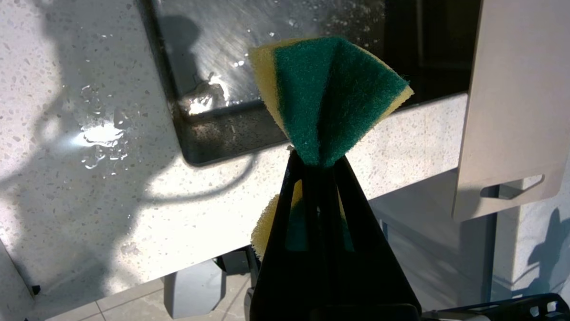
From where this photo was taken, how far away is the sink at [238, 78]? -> About 19.9 in
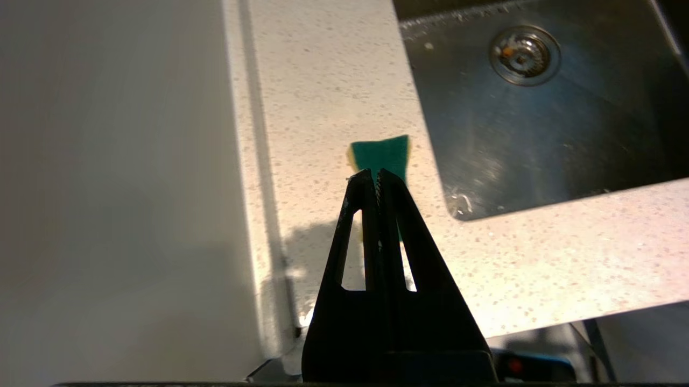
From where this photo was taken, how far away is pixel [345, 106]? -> About 13.8 in
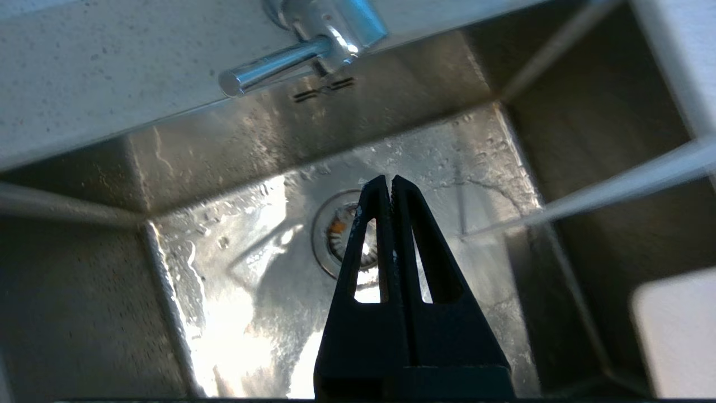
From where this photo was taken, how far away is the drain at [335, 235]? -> About 18.7 in
